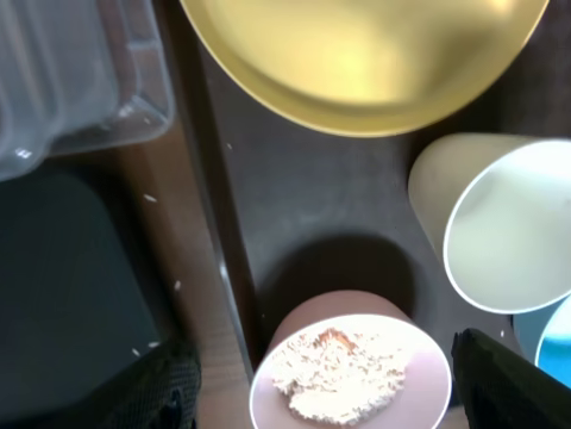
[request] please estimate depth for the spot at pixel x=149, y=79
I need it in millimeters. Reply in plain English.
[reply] The spot at pixel x=149, y=79 appears at a camera distance of 203 mm.
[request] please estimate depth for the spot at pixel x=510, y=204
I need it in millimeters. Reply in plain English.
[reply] The spot at pixel x=510, y=204 appears at a camera distance of 202 mm.
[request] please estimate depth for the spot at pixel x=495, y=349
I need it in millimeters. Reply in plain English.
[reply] The spot at pixel x=495, y=349 appears at a camera distance of 72 mm.
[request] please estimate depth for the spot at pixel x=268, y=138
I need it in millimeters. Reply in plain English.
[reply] The spot at pixel x=268, y=138 appears at a camera distance of 218 mm.
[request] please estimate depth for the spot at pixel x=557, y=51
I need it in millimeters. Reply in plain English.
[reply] The spot at pixel x=557, y=51 appears at a camera distance of 201 mm.
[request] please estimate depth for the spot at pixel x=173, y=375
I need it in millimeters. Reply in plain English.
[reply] The spot at pixel x=173, y=375 appears at a camera distance of 87 mm.
